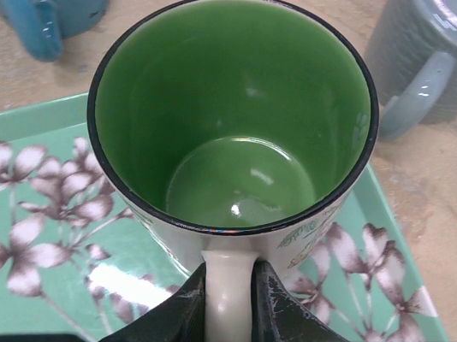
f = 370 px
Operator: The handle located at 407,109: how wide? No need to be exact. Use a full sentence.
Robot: The handle located at 407,109 is roughly 0.02m across.
